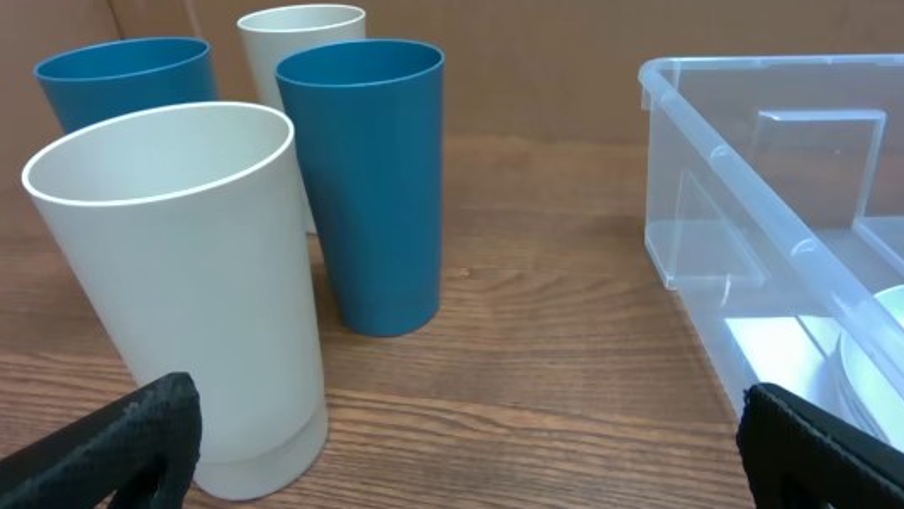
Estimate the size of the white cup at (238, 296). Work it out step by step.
Physical size ≈ 17.5 cm
Endpoints: (134, 114), (323, 444)
Size in the image = √((323 − 134)² + (444 − 114)²) = 380 px
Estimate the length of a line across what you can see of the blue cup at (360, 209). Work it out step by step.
Physical size ≈ 17.8 cm
Endpoints: (360, 41), (360, 331)
Size in the image = 331 − 41 = 290 px
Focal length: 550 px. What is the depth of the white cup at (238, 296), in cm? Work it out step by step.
Depth = focal length × physical size ÷ size in the image = 550 × 17.5 ÷ 380 = 25.3 cm
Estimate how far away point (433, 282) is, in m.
0.350
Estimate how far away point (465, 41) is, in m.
0.578
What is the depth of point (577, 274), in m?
0.400
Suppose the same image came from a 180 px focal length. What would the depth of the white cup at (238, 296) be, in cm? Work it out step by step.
Depth = focal length × physical size ÷ size in the image = 180 × 17.5 ÷ 380 = 8.3 cm
